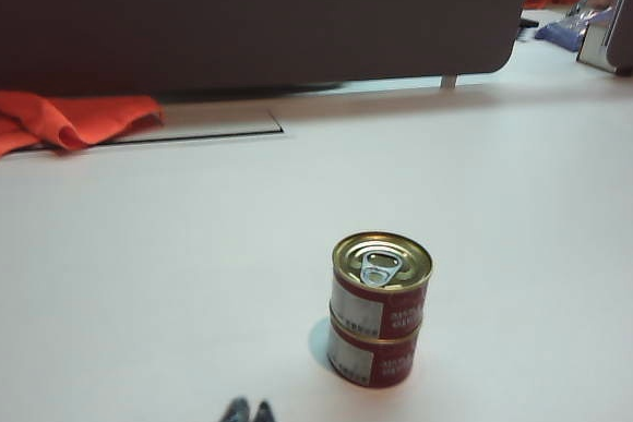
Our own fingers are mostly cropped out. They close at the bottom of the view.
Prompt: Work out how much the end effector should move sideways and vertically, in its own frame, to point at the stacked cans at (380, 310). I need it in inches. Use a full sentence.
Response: Move the gripper 2 inches to the right and 3 inches down.

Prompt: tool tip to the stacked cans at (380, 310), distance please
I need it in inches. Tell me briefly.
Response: That's about 6 inches.

